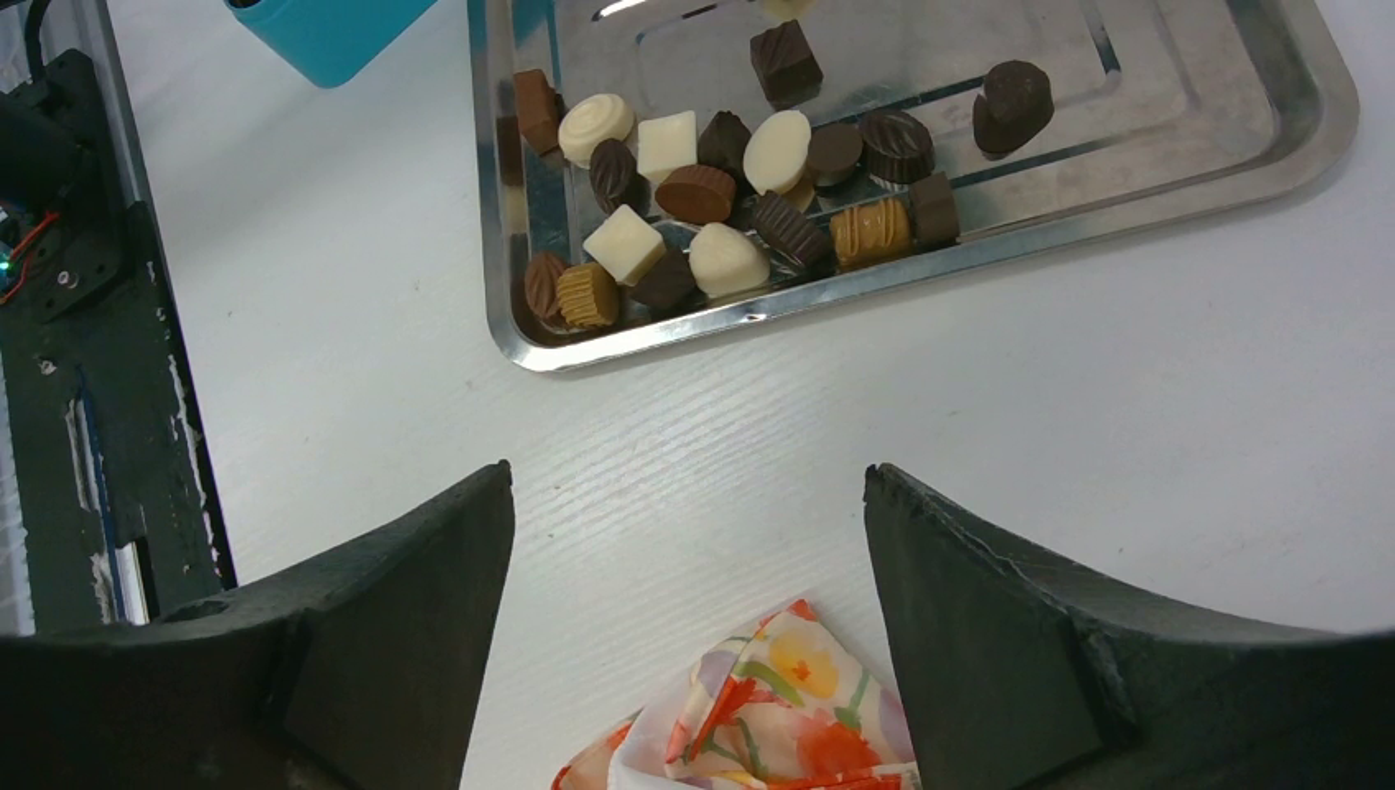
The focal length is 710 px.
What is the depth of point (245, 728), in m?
0.061
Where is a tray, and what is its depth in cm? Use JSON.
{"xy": [1203, 89], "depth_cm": 27.5}
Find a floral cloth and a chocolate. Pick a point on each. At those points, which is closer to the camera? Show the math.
Floral cloth: pixel (792, 723), depth ≈ 24.8 cm
Chocolate: pixel (899, 140), depth ≈ 28.9 cm
Compare the depths: 24.8 < 28.9
Answer: floral cloth
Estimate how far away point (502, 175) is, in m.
0.351
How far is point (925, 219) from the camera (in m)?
0.276
